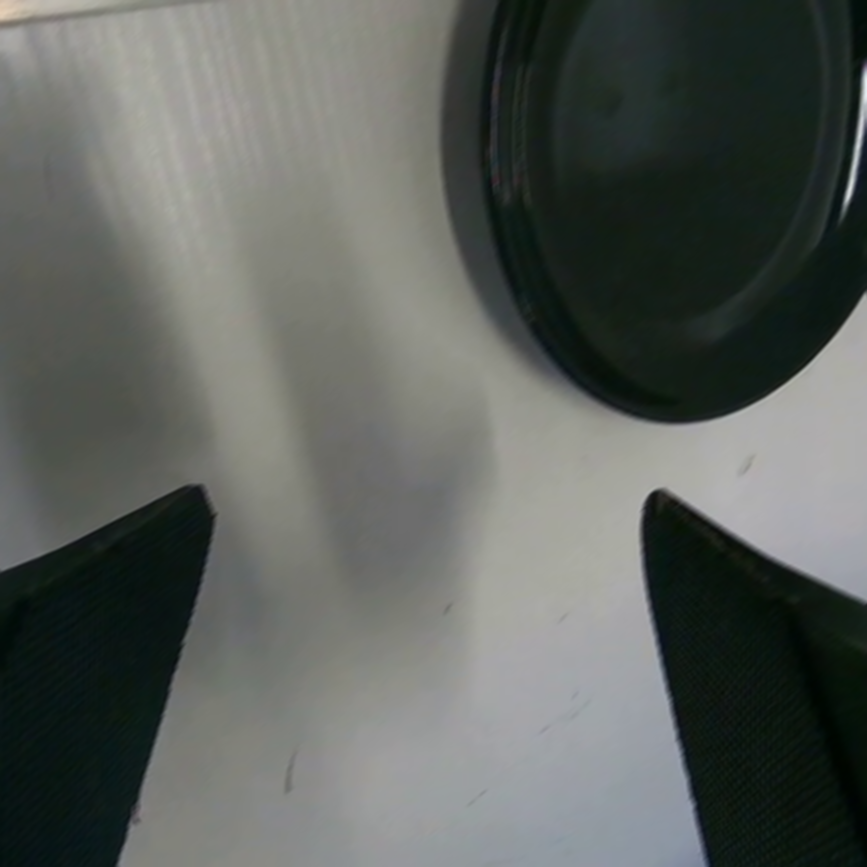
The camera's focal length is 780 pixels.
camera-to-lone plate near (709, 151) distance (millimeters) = 199
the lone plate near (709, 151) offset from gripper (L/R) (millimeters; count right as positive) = +72
